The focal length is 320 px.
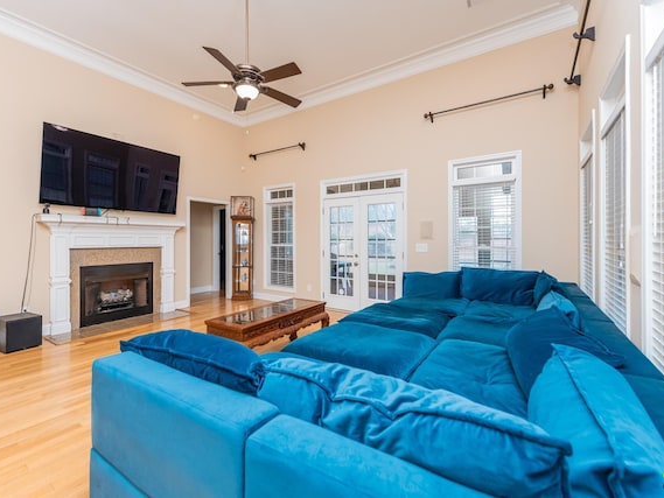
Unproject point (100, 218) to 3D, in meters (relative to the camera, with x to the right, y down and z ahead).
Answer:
(-3.30, -0.43, 4.56)

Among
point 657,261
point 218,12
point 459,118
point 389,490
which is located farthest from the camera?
point 459,118

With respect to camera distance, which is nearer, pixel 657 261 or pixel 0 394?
pixel 657 261

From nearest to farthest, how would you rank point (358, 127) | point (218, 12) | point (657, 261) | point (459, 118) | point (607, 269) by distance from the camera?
point (657, 261)
point (607, 269)
point (218, 12)
point (459, 118)
point (358, 127)

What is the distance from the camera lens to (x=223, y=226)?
8039mm

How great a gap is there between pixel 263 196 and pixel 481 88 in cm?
426

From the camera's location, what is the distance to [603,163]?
2632 mm

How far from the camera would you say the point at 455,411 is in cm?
73

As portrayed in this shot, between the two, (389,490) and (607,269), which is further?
(607,269)

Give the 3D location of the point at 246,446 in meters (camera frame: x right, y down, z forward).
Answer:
(-0.21, 0.50, 0.81)

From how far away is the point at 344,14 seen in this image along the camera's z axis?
390cm

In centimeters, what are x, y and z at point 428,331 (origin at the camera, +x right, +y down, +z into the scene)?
(77, 66, 262)

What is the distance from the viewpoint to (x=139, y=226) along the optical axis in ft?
16.6

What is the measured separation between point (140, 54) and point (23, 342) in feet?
13.2

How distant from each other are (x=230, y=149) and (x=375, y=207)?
338 cm

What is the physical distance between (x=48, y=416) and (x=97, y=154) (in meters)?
3.62

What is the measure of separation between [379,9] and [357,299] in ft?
13.3

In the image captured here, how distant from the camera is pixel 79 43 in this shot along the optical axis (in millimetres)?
4317

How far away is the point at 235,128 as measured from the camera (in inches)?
266

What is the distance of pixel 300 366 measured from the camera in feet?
3.37

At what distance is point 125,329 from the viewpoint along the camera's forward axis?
4434 mm

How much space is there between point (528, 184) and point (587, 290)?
1.48 metres

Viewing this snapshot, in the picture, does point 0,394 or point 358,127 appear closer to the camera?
point 0,394
